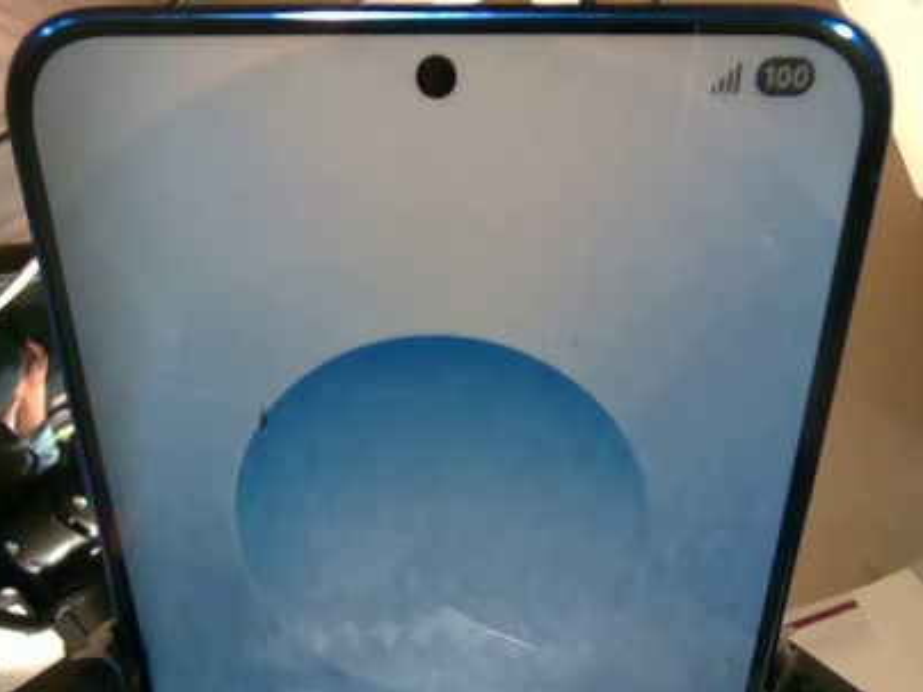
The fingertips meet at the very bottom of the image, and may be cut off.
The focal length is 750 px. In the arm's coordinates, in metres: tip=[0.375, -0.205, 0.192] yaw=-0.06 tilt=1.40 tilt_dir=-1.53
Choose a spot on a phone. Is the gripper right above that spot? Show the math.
Phone: pixel (453, 240)
Going straight down, the gripper lands at: (448, 674)
Gap right in the picture ≈ 0.027 m
Gap up in the picture ≈ 0.011 m
Picture right, in the arm's axes = (cos(yaw), sin(yaw)) = (cos(-0.06), sin(-0.06)) = (0.998, -0.060)
Picture up, in the arm's axes = (-sin(yaw), cos(yaw)) = (0.060, 0.998)
Move = gap right × picture right + gap up × picture up = 0.027 × (0.998, -0.060) + 0.011 × (0.060, 0.998) = (0.028, 0.009) m
Goal = tip + move = (0.375, -0.205) + (0.028, 0.009) = (0.403, -0.196) m
Length of the move = √(0.028² + 0.009²) = 0.029 m
Lined up (within 0.02 m)? 0.029 ≥ 0.02, so no
